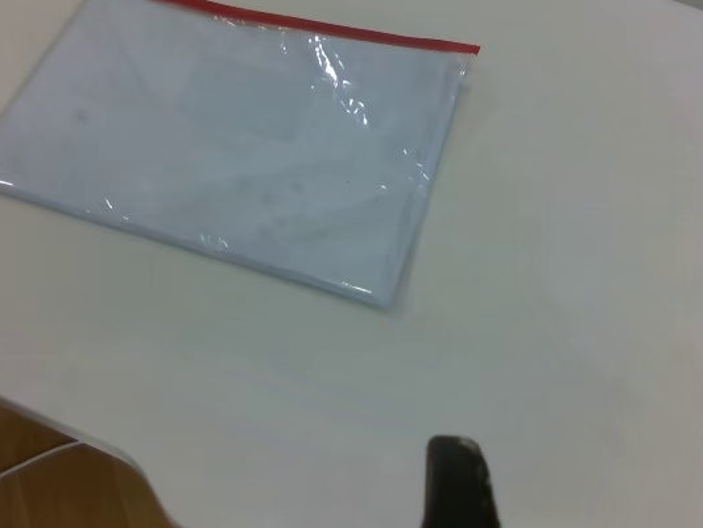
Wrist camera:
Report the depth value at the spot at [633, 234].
~58.5 cm.

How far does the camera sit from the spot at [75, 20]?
~65.0 cm.

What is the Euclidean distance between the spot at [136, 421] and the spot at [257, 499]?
~8.7 cm.

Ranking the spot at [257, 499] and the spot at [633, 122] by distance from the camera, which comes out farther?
The spot at [633, 122].

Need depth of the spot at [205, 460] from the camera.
~46.8 cm.

